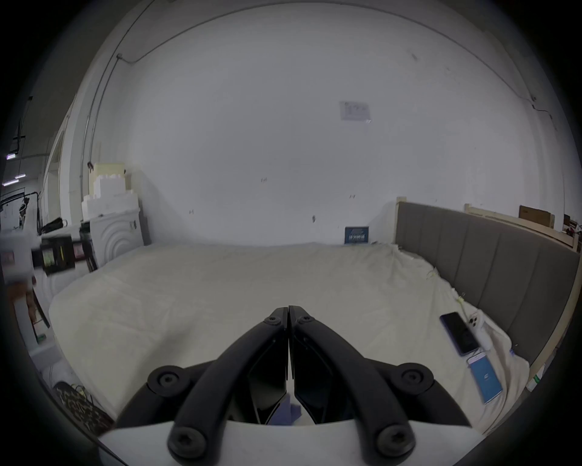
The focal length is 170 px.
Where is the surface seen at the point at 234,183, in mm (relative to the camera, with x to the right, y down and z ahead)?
(-419, -369, 1183)

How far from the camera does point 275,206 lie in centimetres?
119.7

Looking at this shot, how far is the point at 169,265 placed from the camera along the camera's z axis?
2.670 feet

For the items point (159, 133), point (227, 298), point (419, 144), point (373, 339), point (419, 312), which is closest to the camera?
point (373, 339)

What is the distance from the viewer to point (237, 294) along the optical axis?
59.5 cm

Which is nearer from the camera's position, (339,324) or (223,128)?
(339,324)

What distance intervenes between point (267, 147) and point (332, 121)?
494mm

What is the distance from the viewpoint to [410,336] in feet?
1.10

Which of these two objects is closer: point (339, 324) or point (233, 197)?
point (339, 324)

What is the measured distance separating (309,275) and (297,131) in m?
0.95

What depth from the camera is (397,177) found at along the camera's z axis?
1059mm

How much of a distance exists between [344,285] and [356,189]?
2.450 ft

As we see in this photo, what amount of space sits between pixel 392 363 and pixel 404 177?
3.975 feet

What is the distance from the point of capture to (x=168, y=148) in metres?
1.15

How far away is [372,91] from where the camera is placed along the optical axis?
0.91m

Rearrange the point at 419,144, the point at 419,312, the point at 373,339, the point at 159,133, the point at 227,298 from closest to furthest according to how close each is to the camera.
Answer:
1. the point at 373,339
2. the point at 419,312
3. the point at 227,298
4. the point at 419,144
5. the point at 159,133

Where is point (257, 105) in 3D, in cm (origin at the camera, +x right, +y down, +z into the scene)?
(-25.2, -94.6, 102.7)

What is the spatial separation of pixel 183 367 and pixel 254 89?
5.212ft

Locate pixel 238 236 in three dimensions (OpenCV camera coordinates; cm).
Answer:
(-40.2, 2.3, 127.3)

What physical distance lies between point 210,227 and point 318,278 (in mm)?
982

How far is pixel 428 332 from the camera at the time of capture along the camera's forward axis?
32.5cm

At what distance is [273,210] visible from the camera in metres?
1.21

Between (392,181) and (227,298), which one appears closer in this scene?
(227,298)
